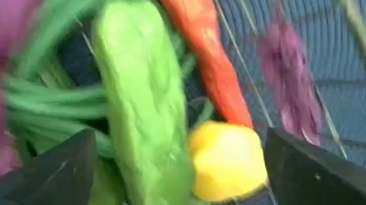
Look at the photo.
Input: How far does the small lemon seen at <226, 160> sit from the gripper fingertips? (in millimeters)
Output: I estimate 71 millimeters.
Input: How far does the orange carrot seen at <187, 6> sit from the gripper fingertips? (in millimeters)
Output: I estimate 94 millimeters.
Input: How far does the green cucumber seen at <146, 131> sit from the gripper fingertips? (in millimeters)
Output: I estimate 46 millimeters.
